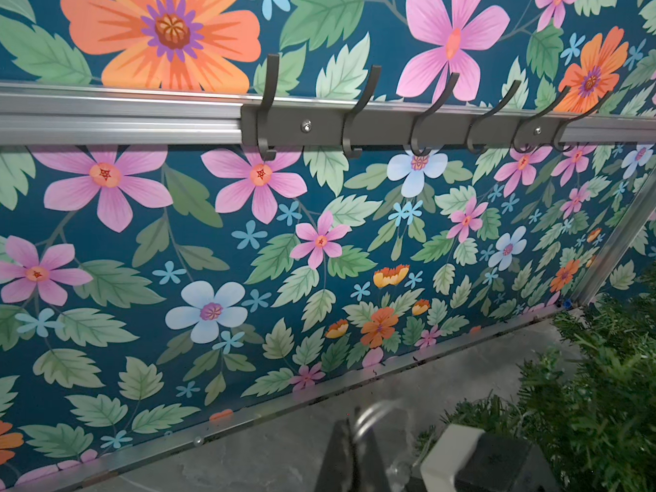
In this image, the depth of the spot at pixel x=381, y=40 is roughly 11.8 inches.
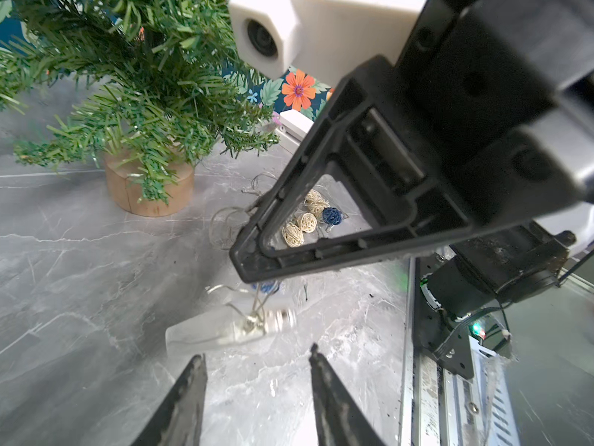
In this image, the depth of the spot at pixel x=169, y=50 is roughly 6.7 inches.
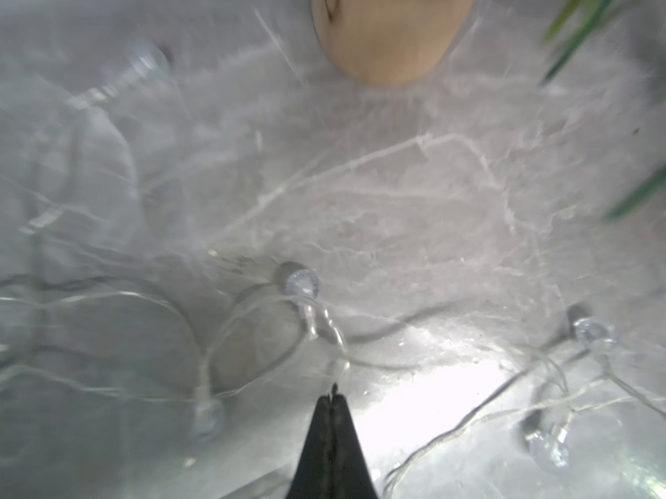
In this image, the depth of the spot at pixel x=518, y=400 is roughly 5.6 inches.
